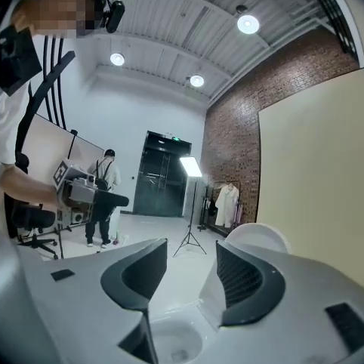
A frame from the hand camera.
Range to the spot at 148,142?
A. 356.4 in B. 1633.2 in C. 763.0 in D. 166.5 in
D
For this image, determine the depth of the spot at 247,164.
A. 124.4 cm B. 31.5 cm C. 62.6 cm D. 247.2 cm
D
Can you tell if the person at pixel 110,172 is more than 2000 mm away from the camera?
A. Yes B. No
B
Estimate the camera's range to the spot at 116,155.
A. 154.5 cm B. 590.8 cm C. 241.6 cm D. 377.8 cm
D
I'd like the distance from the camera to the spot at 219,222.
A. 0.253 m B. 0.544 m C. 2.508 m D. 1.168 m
C
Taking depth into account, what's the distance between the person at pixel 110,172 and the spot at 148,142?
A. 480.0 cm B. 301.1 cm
B
